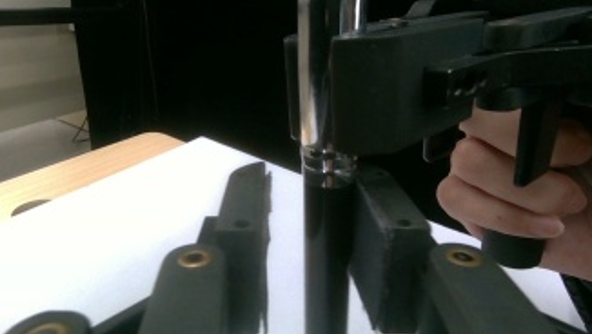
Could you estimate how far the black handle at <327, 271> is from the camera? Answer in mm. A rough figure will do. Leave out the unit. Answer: 93
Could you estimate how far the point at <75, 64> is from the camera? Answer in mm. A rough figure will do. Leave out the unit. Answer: 1575
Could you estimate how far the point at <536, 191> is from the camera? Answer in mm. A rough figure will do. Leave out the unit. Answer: 146
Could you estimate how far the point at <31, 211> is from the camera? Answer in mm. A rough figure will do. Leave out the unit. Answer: 368
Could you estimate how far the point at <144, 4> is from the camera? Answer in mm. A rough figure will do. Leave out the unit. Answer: 1245
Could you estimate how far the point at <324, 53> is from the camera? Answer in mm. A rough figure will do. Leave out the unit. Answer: 83
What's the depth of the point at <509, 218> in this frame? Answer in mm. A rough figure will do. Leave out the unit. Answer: 157
